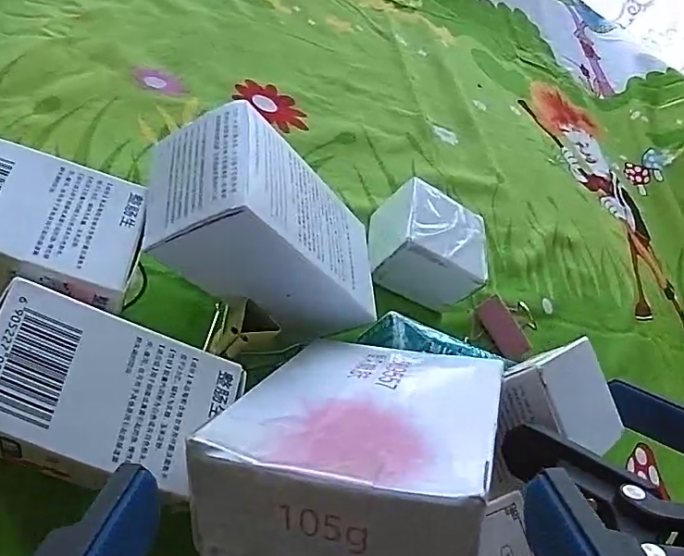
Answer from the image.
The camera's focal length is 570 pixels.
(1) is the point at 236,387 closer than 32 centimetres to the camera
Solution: yep
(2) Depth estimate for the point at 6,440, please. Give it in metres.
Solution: approximately 0.117 metres
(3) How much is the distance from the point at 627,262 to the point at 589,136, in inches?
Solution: approximately 6.5 inches
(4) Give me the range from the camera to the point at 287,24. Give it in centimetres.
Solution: approximately 32.8 centimetres
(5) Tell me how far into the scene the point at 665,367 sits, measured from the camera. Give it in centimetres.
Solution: approximately 37.5 centimetres
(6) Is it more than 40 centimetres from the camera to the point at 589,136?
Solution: yep
